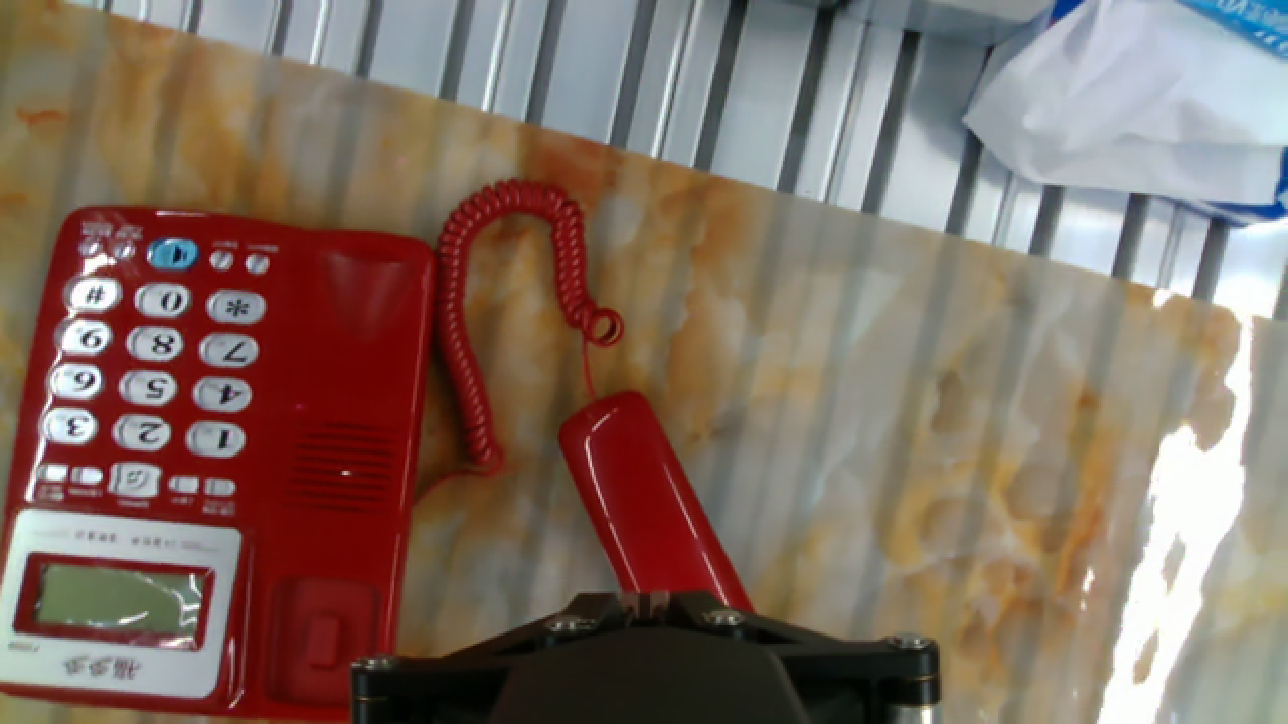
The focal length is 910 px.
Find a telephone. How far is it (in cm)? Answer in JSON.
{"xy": [212, 479], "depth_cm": 37.5}
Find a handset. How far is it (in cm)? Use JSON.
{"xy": [655, 531], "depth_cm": 40.0}
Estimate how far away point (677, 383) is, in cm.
42.4
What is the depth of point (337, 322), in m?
0.389
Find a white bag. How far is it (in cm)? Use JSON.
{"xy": [1138, 103], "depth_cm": 37.0}
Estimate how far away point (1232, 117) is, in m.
0.366
